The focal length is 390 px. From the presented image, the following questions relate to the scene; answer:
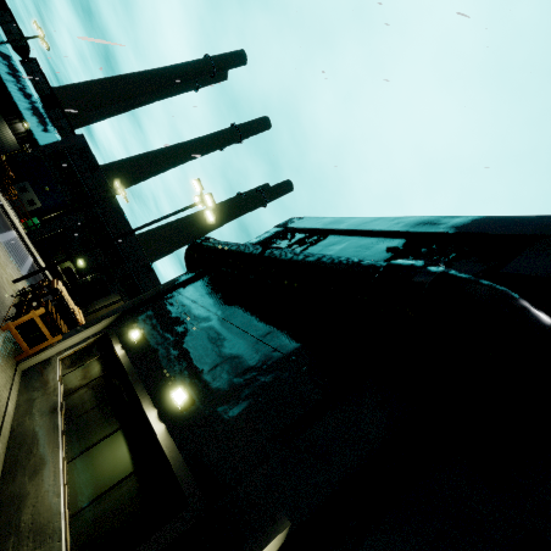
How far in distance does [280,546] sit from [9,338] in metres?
12.9

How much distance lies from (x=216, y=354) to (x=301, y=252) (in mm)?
2835

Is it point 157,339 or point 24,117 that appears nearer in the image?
point 157,339

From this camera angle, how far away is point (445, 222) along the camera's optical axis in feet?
31.9

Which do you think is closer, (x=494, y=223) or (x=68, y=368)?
(x=494, y=223)

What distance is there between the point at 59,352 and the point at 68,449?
19.4ft

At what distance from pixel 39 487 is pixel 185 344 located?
12.5ft

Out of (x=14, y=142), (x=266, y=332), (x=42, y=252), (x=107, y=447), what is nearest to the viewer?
(x=107, y=447)

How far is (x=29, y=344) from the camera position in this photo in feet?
46.4

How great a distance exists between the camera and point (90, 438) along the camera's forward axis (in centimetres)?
757

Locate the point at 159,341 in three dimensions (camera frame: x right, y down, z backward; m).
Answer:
(-2.96, 1.70, -10.33)

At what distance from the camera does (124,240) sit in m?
51.3

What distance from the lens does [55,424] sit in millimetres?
8328

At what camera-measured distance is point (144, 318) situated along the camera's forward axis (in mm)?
12580

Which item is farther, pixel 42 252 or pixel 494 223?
pixel 42 252

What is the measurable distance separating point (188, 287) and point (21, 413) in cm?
602

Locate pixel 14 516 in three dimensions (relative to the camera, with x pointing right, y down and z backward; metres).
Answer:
(-3.85, 3.57, -6.15)

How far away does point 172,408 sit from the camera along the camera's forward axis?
7148 mm

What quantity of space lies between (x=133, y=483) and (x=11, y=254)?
2458 cm

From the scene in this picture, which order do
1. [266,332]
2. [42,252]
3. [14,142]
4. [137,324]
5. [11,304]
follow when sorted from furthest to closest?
[14,142]
[42,252]
[11,304]
[137,324]
[266,332]

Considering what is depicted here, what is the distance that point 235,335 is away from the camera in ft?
29.2

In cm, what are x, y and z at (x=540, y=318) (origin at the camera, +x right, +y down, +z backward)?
(307, 50, -428)

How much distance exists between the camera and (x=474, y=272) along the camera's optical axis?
7.40 meters
